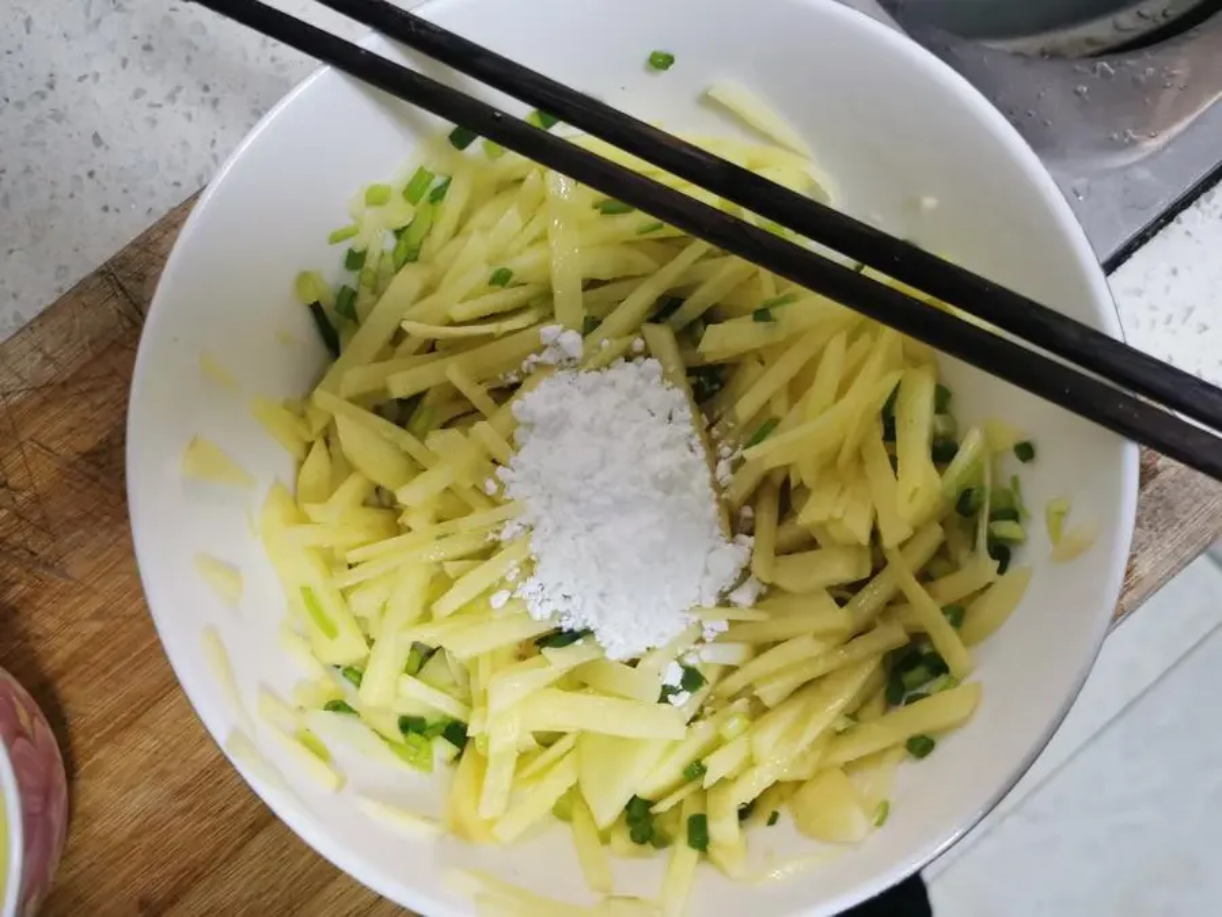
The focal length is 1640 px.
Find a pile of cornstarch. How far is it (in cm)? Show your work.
Position in the image: (617, 508)
Edge pixels: (584, 372), (652, 647)
Apparent size = √((652 − 584)² + (647 − 372)²) = 283 px
Physical size ≈ 5.6 cm
Distance from the camera = focal length × physical size / apparent size = 1640 × 5.6 / 283 = 32.5 cm
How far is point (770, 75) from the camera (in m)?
0.323
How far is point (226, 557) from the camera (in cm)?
32.0
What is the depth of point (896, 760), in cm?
31.5
